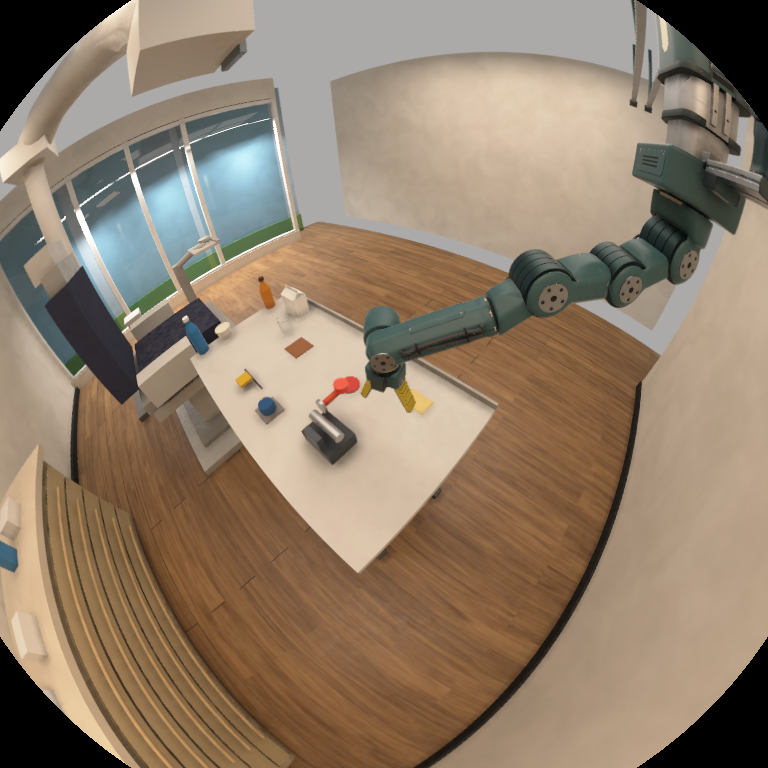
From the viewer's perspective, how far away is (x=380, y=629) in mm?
1004

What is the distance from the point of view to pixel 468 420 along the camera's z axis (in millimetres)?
799

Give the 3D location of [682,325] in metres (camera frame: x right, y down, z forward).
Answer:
(2.306, -0.452, 1.203)

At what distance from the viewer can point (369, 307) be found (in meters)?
2.682

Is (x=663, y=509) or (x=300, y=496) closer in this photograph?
(x=300, y=496)

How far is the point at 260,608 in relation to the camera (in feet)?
3.461

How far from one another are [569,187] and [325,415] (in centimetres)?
363.5

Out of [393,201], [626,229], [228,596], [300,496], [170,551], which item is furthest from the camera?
[393,201]

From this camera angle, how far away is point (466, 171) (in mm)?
2918

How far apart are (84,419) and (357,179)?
5.773 m

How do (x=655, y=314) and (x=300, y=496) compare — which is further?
(x=655, y=314)

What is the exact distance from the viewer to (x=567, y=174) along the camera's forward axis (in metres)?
2.061

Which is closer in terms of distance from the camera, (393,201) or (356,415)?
(356,415)

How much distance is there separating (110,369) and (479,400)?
1.715 meters

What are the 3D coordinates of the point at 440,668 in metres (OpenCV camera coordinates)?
(0.280, 1.409, 0.831)

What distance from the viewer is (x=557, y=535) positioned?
1221 millimetres

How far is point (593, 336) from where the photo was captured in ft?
7.504

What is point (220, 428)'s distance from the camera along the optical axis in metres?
1.723

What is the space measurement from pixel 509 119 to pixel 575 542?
166.43 inches

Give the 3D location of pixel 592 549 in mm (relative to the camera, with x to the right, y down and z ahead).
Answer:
(1245, 988, 1112)

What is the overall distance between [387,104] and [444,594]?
18.464 ft

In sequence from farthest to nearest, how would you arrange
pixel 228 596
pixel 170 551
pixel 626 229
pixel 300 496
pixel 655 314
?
1. pixel 655 314
2. pixel 626 229
3. pixel 170 551
4. pixel 228 596
5. pixel 300 496

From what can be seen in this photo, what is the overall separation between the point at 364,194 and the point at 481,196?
7.726ft
